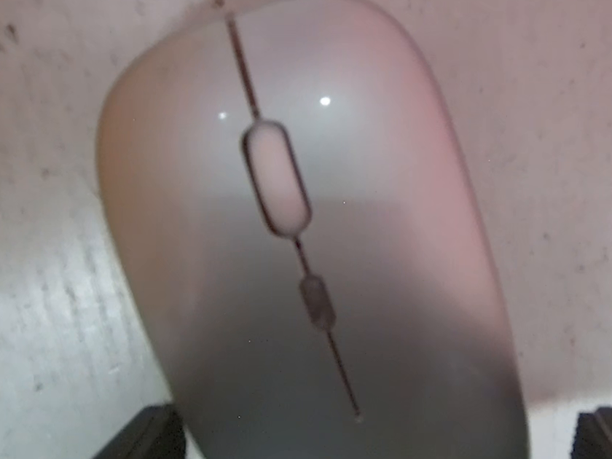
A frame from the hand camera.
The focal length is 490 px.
Pick the nearer of the spot at <594, 43> and the spot at <102, 377>. The spot at <594, 43>.
How far away from the viewer does the spot at <92, 183> sit? A rough figure will do. 10 cm.
Going by depth from the camera, is the spot at <16, 452> the nearer one relative to the spot at <552, 187>? No.
